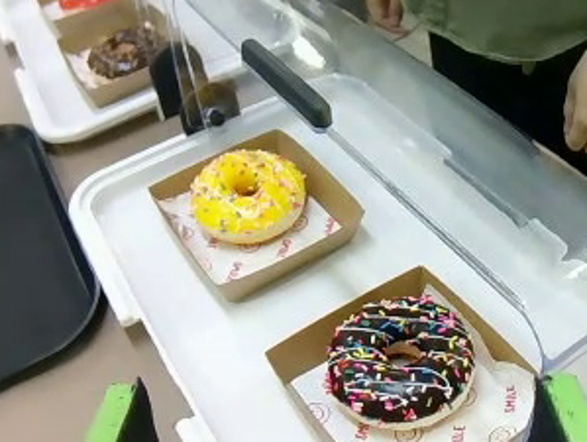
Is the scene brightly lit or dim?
Brightly lit

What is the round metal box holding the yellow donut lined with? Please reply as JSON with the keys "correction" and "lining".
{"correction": "the box is a square cardboard one, not round metal", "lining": "white paper with red print"}

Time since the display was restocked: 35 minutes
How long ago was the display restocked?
The display was restocked 35 minutes ago.

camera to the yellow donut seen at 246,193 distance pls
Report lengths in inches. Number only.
23.2

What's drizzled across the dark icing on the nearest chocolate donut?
Thin white lines

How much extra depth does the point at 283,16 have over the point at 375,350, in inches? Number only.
5.4

